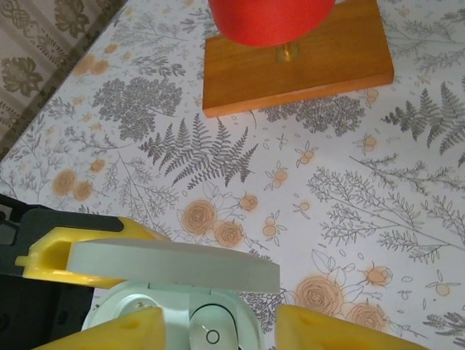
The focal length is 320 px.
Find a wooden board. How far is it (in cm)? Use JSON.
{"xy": [343, 57], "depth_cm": 35.5}
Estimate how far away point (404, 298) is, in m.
0.267
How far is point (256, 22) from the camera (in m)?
0.187
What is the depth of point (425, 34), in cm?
35.3
